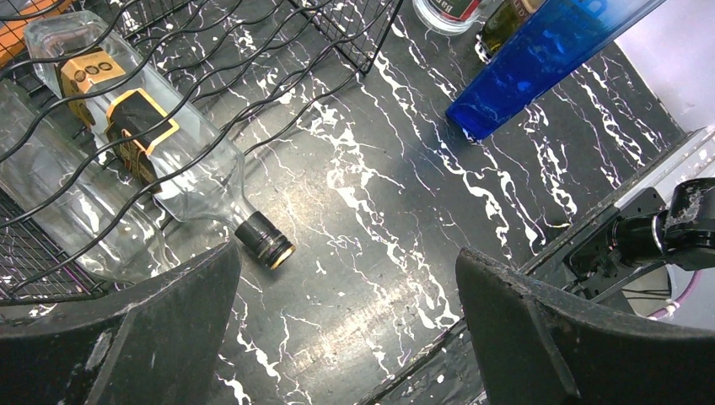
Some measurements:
> The arm nudges the green wine bottle seen at (x=510, y=18) directly toward the black cap seen at (x=264, y=240). In which image direction does the green wine bottle seen at (x=510, y=18) move, left or right?
Options: right | left
left
> If the gripper moves right in the camera's view, relative to the black cap seen at (x=264, y=240) is it heading away from it or toward it?
Options: toward it | away from it
away from it
> Which of the green wine bottle seen at (x=510, y=18) or the black cap seen at (x=264, y=240) could a straight wire from the camera reach only using the longer length?
Options: the green wine bottle | the black cap
the green wine bottle
